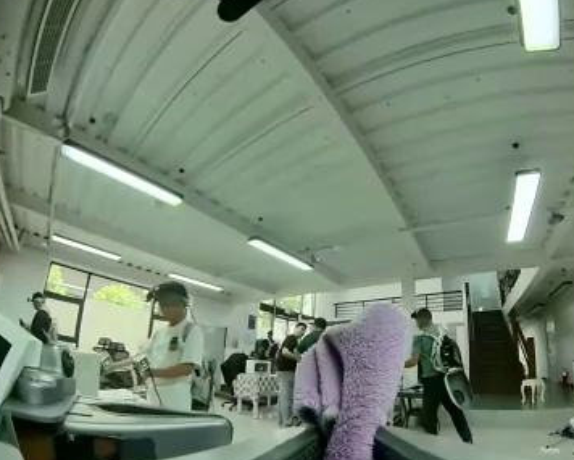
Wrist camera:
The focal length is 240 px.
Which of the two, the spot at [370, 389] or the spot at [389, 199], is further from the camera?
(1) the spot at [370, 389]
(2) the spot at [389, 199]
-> 2
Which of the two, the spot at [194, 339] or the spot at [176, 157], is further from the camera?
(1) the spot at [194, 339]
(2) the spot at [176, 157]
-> 2
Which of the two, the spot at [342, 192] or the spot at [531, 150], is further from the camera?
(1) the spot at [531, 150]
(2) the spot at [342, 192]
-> 2
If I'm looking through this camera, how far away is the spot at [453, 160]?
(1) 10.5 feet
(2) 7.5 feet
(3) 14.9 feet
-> 2
